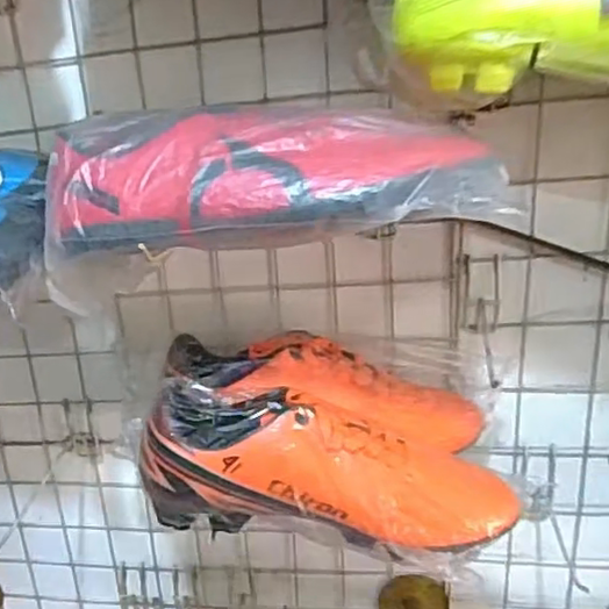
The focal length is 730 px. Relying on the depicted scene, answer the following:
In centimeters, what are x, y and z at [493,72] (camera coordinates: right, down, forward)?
(9.7, -12.3, 43.1)

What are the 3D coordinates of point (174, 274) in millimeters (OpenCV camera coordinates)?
(-121, -25, 652)

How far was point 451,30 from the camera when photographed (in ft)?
1.400

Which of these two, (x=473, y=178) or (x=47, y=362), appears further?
(x=47, y=362)

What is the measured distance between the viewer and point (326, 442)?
19.46 inches

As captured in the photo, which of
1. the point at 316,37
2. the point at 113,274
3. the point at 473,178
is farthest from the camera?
the point at 316,37

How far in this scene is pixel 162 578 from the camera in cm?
76.0

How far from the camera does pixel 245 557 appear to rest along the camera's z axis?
75.3cm

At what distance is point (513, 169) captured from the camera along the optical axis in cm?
61.7

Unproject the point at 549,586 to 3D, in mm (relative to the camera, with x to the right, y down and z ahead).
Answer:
(234, 281, 742)

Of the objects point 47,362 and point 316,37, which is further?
point 47,362

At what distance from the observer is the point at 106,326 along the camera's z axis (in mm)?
661

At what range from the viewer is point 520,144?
2.005ft

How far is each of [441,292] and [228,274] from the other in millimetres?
183

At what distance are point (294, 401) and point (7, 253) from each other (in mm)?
219

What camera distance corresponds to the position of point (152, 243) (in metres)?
0.449

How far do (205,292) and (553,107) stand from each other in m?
0.309

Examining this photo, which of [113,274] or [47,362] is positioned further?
[47,362]

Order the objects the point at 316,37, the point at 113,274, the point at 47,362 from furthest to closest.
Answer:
the point at 47,362, the point at 316,37, the point at 113,274

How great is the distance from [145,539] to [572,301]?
474mm

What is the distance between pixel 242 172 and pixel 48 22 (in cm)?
26.8

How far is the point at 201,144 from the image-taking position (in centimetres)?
45.3

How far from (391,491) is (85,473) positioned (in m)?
0.361
